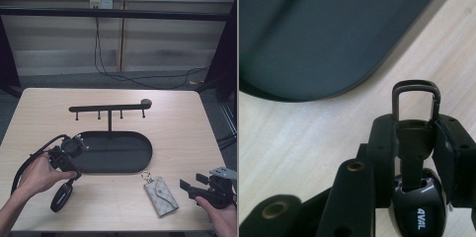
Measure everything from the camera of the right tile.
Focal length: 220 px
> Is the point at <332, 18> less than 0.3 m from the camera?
yes
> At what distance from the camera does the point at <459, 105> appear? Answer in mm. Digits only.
169
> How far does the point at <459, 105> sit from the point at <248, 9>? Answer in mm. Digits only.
181
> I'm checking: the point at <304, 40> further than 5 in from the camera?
yes
